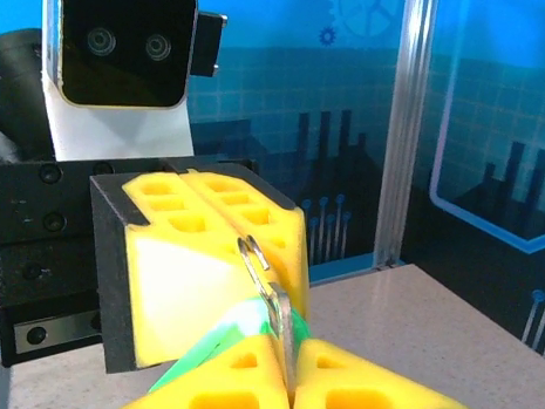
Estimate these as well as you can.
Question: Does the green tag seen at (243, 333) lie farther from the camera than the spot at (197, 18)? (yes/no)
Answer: no

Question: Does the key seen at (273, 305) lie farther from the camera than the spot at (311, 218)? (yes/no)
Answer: no

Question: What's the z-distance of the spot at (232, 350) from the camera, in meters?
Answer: around 0.085 m

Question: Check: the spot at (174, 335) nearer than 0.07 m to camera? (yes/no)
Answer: no

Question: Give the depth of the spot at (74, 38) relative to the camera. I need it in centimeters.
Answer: around 13.5 cm

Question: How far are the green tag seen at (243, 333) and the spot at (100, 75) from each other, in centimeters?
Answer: around 9.7 cm

